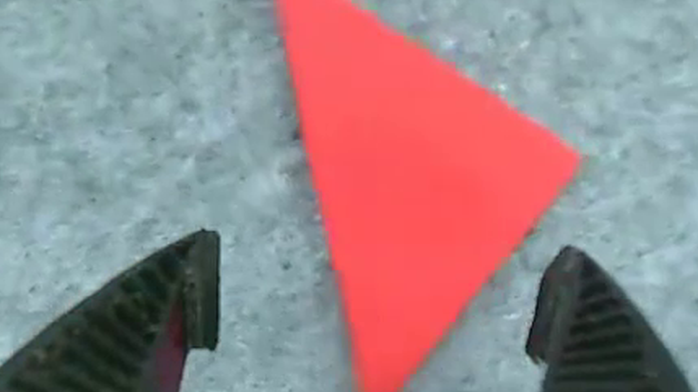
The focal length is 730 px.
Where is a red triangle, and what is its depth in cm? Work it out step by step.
Location: (433, 178)
Edge pixels: (315, 188), (554, 135)
Apparent size = sqrt((554 - 315)^2 + (188 - 135)^2) = 245 px
Actual size ≈ 4.5 cm
Depth = focal length * actual size / apparent size = 730 * 4.5 / 245 = 13.4 cm
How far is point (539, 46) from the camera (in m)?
0.13
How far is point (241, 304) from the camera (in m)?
0.15
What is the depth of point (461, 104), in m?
0.13
